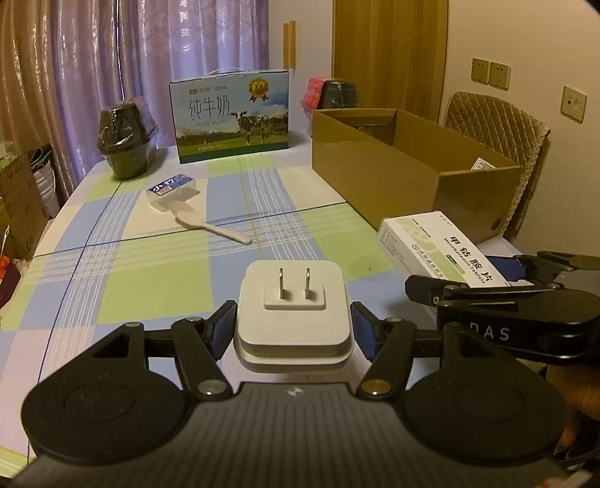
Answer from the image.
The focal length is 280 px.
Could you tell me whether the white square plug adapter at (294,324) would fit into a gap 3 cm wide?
No
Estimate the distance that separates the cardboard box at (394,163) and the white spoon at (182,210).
Approximately 32.8 cm.
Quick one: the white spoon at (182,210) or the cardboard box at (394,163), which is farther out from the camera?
My answer is the white spoon.
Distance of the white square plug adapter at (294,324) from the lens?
The camera is 12.8 cm from the white square plug adapter at (294,324).
